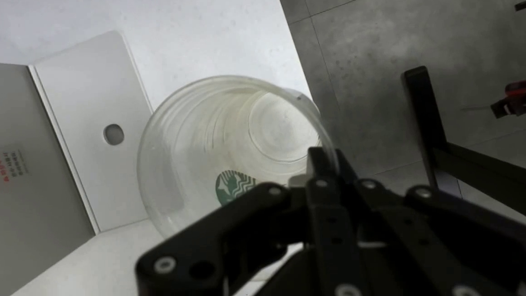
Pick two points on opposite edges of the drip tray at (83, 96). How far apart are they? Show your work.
True size ≈ 17.5 cm
Edge pixels: (74, 46), (144, 219)
Size in pixels = √((144 − 74)² + (219 − 46)²) = 187 px
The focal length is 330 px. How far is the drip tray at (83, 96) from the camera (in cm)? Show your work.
Distance from the camera = focal length × true size / size in pixels = 330 × 17.5 / 187 = 30.9 cm
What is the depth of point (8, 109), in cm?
27.6
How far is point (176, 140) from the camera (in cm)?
19.7
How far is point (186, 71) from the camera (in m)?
0.323
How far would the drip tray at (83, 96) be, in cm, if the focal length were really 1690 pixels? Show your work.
Distance from the camera = focal length × true size / size in pixels = 1690 × 17.5 / 187 = 158.2 cm
